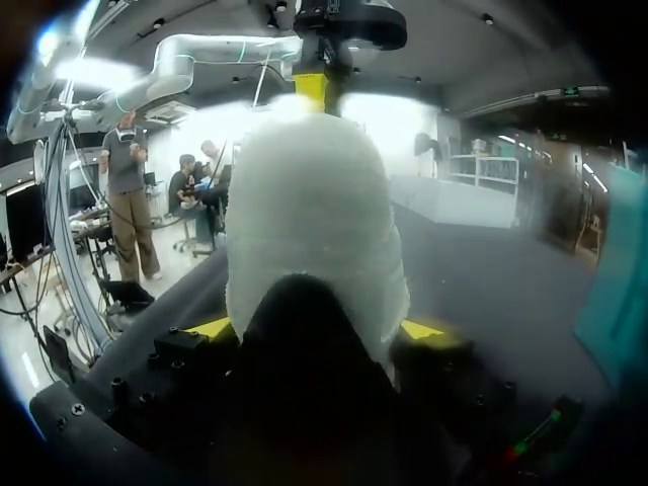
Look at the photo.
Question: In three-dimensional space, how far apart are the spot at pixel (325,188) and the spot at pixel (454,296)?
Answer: 0.174 m

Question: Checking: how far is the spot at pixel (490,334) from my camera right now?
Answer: 0.112 m

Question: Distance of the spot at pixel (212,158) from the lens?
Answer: 2.610 m

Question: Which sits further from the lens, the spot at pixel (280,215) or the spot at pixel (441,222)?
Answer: the spot at pixel (441,222)

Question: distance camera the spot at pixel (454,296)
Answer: 0.167 m

